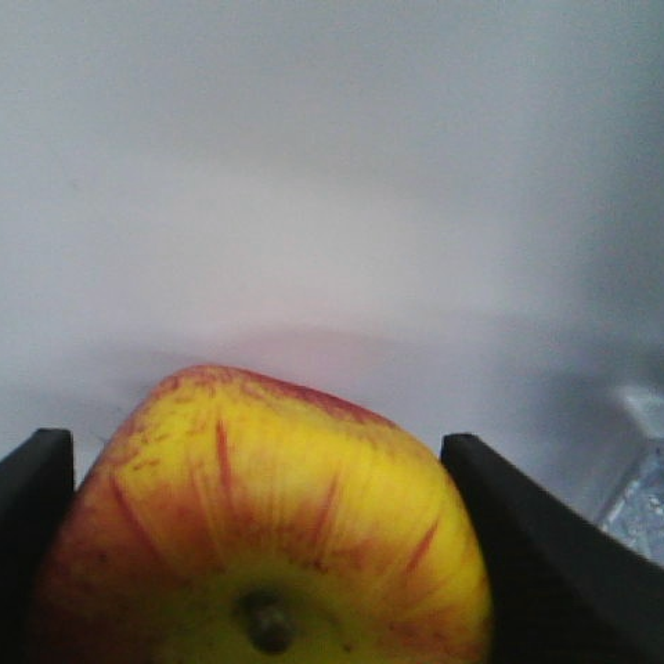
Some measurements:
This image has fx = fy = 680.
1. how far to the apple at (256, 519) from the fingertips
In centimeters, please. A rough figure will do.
3 cm.
